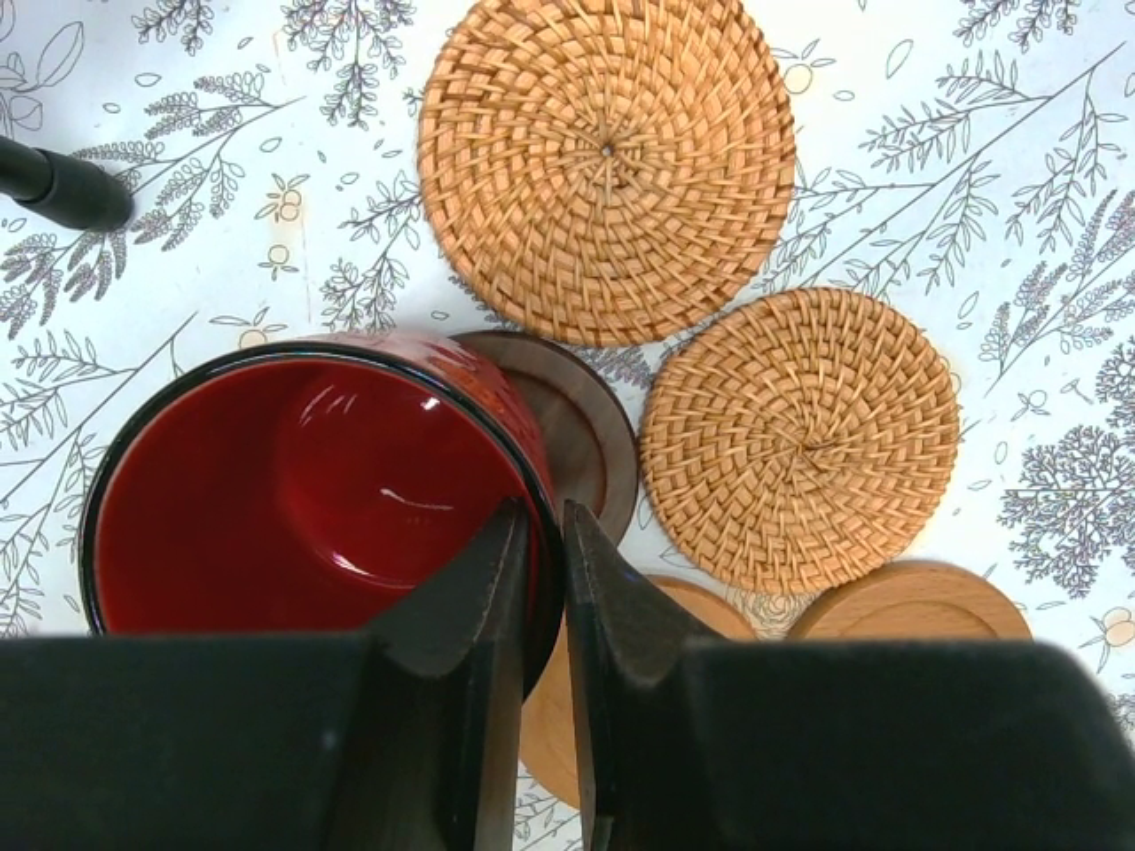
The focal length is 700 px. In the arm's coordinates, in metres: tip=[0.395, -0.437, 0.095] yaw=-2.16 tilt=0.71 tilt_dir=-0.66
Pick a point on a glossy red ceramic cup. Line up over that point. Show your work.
Glossy red ceramic cup: at (302, 479)
Going straight down, the gripper lands at: (547, 515)
Offset right in the picture ≈ -0.061 m
Offset up in the picture ≈ 0.001 m
Picture right, in the arm's axes = (cos(yaw), sin(yaw)) = (cos(-2.16), sin(-2.16)) = (-0.556, -0.831)
Picture up, in the arm's axes = (-sin(yaw), cos(yaw)) = (0.831, -0.556)
Move = offset right × picture right + offset up × picture up = -0.061 × (-0.556, -0.831) + 0.001 × (0.831, -0.556) = (0.035, 0.050) m
Goal = tip + move = (0.395, -0.437) + (0.035, 0.050) = (0.430, -0.387) m
Length of the move = √(0.035² + 0.050²) = 0.061 m
Lined up before the move (within 0.02 m)? 0.061 ≥ 0.02, so no
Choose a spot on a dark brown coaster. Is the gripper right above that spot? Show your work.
Dark brown coaster: at (586, 426)
Going straight down, the gripper lands at: (547, 515)
Offset right in the picture ≈ 0.015 m
Offset up in the picture ≈ 0.009 m
Picture right, in the arm's axes = (cos(yaw), sin(yaw)) = (cos(-2.16), sin(-2.16)) = (-0.556, -0.831)
Picture up, in the arm's axes = (-sin(yaw), cos(yaw)) = (0.831, -0.556)
Move = offset right × picture right + offset up × picture up = 0.015 × (-0.556, -0.831) + 0.009 × (0.831, -0.556) = (-0.001, -0.017) m
Goal = tip + move = (0.395, -0.437) + (-0.001, -0.017) = (0.394, -0.454) m
Length of the move = √((-0.001)² + (-0.017)²) = 0.017 m
Lined up (within 0.02 m)? 0.017 < 0.02, so yes
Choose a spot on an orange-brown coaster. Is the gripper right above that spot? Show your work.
Orange-brown coaster: at (912, 598)
Going straight down, the gripper lands at: (547, 515)
Offset right in the picture ≈ 0.122 m
Offset up in the picture ≈ -0.048 m
Picture right, in the arm's axes = (cos(yaw), sin(yaw)) = (cos(-2.16), sin(-2.16)) = (-0.556, -0.831)
Picture up, in the arm's axes = (-sin(yaw), cos(yaw)) = (0.831, -0.556)
Move = offset right × picture right + offset up × picture up = 0.122 × (-0.556, -0.831) + (-0.048) × (0.831, -0.556) = (-0.108, -0.075) m
Goal = tip + move = (0.395, -0.437) + (-0.108, -0.075) = (0.287, -0.512) m
Length of the move = √((-0.108)² + (-0.075)²) = 0.131 m
Lined up (within 0.02 m)? 0.131 ≥ 0.02, so no
